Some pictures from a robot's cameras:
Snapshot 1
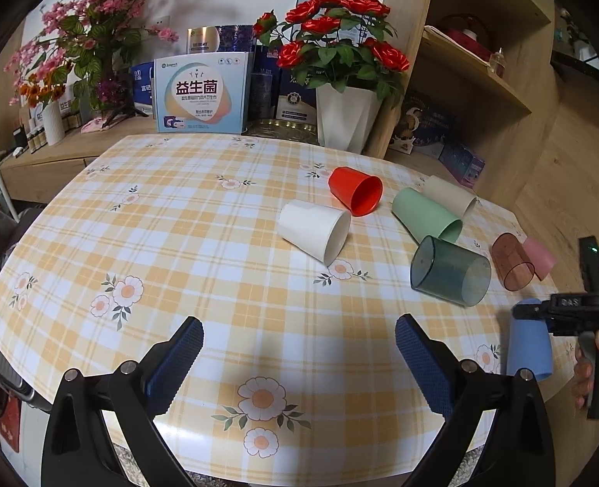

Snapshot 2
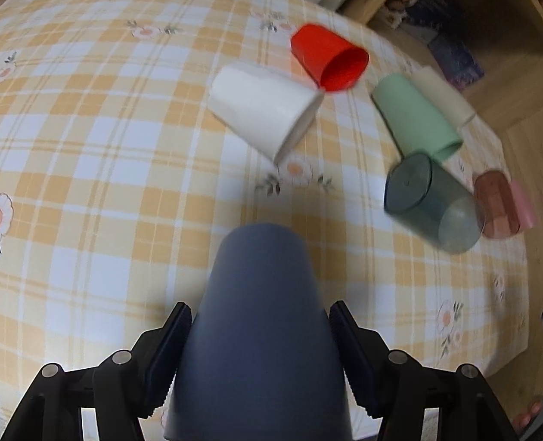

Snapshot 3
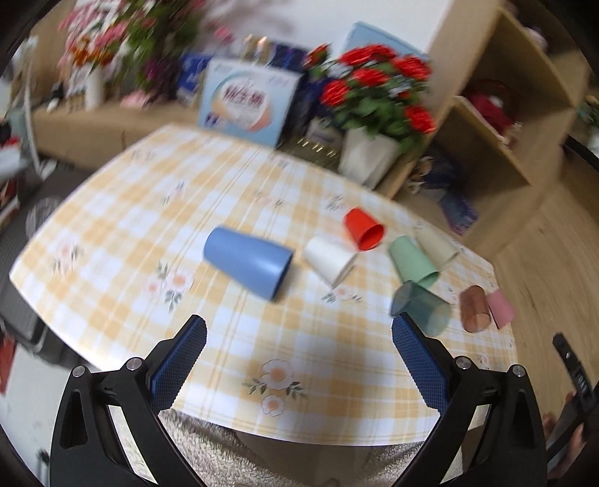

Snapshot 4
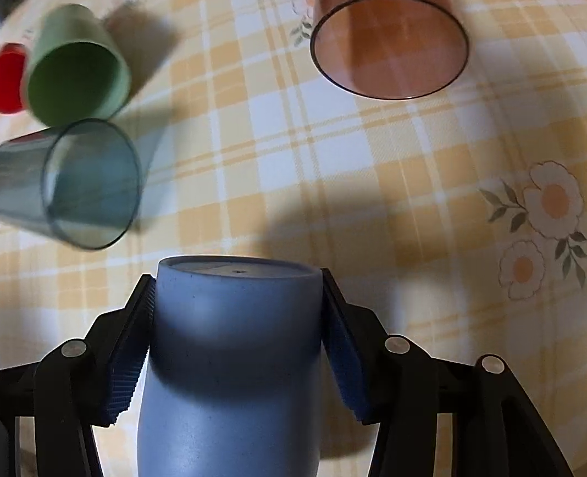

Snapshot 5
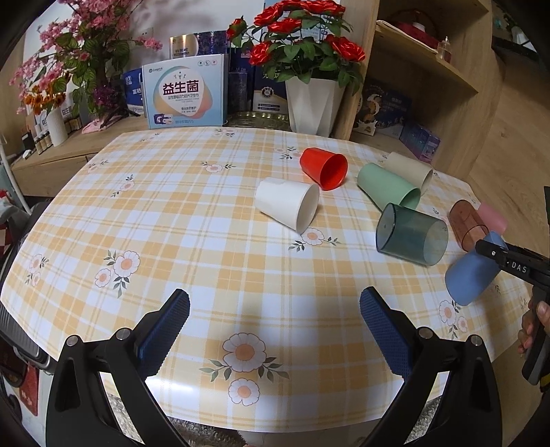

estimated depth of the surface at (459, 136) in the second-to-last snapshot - 147 mm.
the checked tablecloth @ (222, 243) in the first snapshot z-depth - 272 mm.
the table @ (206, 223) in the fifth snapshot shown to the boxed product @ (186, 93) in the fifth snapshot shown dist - 497 mm.
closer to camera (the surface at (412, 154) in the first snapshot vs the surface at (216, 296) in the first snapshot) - The surface at (216, 296) in the first snapshot.
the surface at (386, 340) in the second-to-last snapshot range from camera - 84 mm.
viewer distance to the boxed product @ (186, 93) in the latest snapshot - 504 mm.
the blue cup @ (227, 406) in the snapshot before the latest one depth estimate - 83 mm.
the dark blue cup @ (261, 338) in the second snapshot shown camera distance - 77 mm.
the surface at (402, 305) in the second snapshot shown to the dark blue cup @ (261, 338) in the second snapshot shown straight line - 187 mm.
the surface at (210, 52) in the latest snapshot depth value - 494 mm.
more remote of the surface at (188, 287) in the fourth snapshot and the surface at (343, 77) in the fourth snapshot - The surface at (343, 77) in the fourth snapshot.
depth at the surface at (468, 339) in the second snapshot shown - 242 mm.
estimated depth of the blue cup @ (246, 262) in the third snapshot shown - 262 mm.
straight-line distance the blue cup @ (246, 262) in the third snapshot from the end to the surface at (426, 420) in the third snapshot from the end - 360 mm.
